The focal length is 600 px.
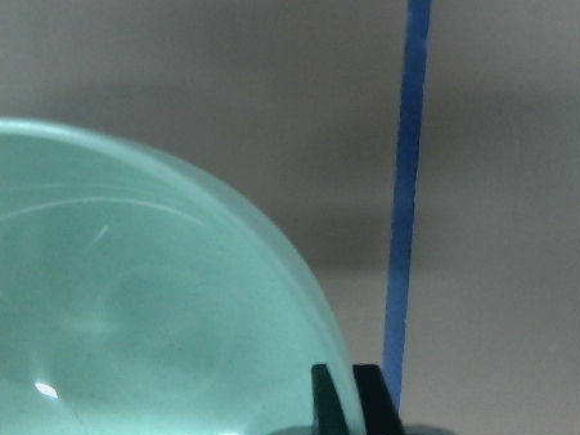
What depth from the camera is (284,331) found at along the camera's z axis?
0.174 metres

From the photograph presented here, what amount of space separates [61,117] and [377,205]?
0.478ft

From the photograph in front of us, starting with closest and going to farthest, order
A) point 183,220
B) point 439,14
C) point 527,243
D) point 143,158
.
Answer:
point 143,158 < point 183,220 < point 439,14 < point 527,243

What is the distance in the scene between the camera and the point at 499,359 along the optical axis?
27.4 centimetres

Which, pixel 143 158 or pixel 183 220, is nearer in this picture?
pixel 143 158

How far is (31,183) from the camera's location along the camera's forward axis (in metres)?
0.171

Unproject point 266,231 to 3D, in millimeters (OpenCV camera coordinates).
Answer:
(-6, 4, 165)

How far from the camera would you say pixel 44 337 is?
18.9 cm

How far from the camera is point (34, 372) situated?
0.621 feet

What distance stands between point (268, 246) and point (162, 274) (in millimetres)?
46

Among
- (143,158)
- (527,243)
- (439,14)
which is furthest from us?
(527,243)

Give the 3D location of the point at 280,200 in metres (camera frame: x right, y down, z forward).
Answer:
(-0.004, -0.008, 0.265)

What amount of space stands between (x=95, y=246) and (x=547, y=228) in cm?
18.4

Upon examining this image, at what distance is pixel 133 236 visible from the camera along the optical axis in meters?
0.183

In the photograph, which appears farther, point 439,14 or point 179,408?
point 439,14

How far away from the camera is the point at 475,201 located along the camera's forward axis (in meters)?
0.256

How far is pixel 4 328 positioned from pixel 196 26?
139 mm

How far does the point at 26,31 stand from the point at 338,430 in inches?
8.63

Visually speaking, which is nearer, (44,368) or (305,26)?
(44,368)

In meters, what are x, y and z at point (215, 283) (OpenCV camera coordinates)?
(-0.023, 0.020, 0.183)

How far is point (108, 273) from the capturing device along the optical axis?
0.188m

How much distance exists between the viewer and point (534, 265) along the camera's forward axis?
260 millimetres

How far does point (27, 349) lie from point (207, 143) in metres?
0.113
